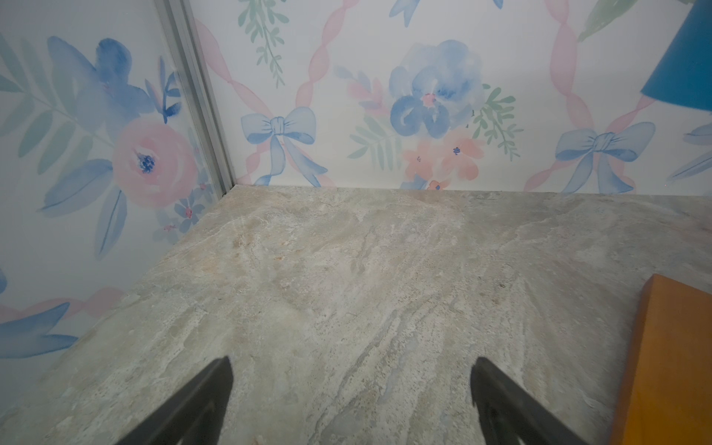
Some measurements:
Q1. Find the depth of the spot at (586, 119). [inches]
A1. 16.3 inches

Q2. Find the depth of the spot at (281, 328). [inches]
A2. 9.3 inches

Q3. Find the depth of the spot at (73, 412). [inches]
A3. 7.2 inches

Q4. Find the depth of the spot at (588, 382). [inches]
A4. 7.6 inches

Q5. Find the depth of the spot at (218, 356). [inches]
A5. 8.5 inches

